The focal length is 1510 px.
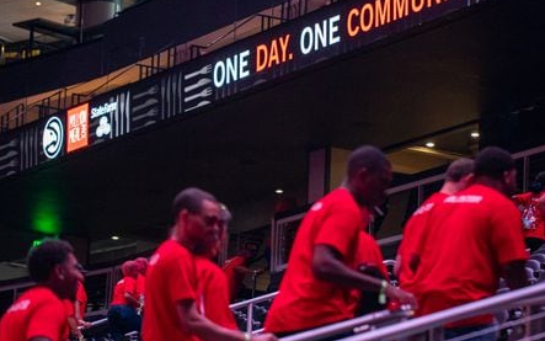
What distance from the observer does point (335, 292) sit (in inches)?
281

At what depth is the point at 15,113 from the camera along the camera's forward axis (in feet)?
102

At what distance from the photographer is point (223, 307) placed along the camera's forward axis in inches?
285

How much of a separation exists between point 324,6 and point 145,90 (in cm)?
457

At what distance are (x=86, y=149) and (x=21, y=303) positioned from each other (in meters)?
17.6

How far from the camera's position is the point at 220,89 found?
2202 centimetres

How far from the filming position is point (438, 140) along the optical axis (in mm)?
24961

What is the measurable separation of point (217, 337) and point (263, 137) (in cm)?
1742

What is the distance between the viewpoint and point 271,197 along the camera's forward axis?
29238mm

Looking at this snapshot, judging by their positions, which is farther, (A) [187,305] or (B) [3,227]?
(B) [3,227]

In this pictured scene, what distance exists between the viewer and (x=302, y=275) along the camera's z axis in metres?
7.15

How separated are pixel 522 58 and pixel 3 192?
40.4ft

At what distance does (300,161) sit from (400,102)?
4.57 m

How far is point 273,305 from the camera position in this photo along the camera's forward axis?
746 cm

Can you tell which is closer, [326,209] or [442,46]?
[326,209]

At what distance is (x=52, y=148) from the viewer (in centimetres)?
2600

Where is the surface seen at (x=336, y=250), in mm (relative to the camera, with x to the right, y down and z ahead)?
(289, 361, 6855)

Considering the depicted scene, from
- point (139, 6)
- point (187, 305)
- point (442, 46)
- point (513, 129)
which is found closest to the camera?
point (187, 305)

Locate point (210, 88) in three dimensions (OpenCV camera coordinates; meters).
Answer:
(-0.91, -1.21, 22.28)

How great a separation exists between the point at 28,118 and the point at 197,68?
934 centimetres

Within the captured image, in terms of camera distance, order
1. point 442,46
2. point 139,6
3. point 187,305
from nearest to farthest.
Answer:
point 187,305
point 442,46
point 139,6

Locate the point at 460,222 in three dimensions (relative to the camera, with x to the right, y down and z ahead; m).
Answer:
(0.91, 0.25, 7.30)

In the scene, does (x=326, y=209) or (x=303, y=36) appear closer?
(x=326, y=209)
